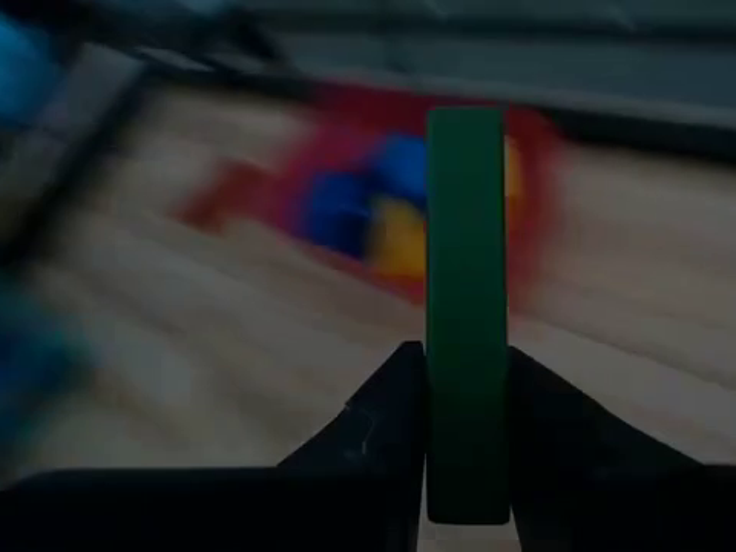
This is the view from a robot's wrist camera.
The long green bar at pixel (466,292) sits 9.0 cm from the camera.
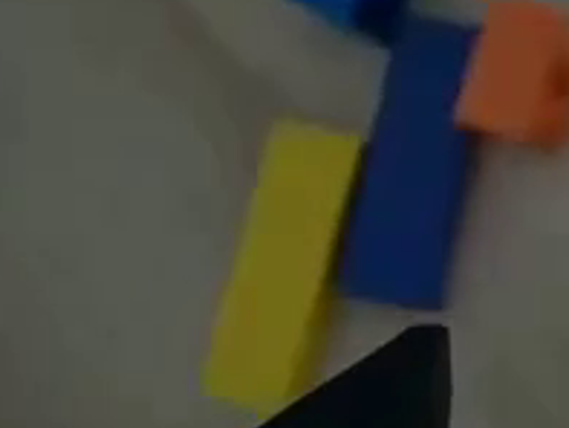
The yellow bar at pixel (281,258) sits 25.4 cm from the camera.
